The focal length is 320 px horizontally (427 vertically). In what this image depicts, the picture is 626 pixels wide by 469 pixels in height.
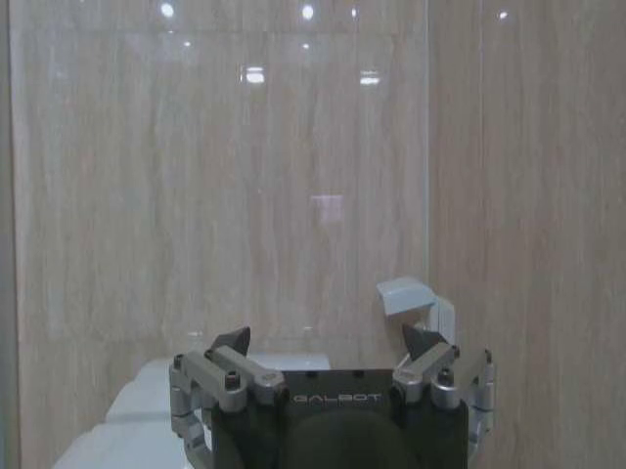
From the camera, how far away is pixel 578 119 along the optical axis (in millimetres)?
372

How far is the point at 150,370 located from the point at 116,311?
0.22 metres

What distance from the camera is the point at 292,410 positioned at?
12.3 cm

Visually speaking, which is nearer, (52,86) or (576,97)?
(576,97)

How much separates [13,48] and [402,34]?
3.219 feet

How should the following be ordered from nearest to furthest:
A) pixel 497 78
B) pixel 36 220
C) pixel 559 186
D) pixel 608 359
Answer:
pixel 608 359
pixel 559 186
pixel 497 78
pixel 36 220

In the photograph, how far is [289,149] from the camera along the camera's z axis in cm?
81.5

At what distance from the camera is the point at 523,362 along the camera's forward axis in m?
0.47

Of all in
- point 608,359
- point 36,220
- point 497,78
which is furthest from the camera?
point 36,220

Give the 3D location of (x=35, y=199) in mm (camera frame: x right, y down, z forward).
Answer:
(-704, -80, 780)

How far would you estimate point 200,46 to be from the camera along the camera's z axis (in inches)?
31.72

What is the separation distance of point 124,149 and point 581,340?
3.088 ft

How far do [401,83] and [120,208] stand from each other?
2.482ft

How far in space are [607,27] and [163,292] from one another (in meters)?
0.87

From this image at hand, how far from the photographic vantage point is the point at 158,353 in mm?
787

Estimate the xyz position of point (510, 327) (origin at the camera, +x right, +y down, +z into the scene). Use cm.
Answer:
(30.3, 10.1, 49.9)

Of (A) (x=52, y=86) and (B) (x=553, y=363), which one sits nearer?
(B) (x=553, y=363)

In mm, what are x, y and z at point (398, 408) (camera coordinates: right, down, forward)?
(32, 49, 125)

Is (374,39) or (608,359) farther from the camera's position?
(374,39)

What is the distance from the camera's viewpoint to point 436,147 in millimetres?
778

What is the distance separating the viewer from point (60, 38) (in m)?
0.79

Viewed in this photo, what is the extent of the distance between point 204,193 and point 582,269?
747 millimetres

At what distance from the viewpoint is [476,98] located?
0.59 metres
